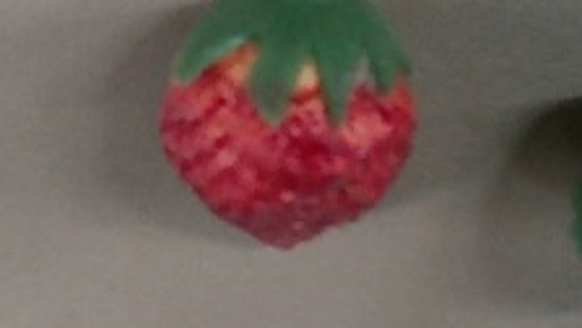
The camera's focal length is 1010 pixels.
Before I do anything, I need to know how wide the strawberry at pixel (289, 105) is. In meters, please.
Approximately 0.03 meters.

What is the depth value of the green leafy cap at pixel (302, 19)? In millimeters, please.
Approximately 118 millimeters.

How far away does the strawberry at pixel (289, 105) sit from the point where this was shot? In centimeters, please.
Approximately 12 centimeters.

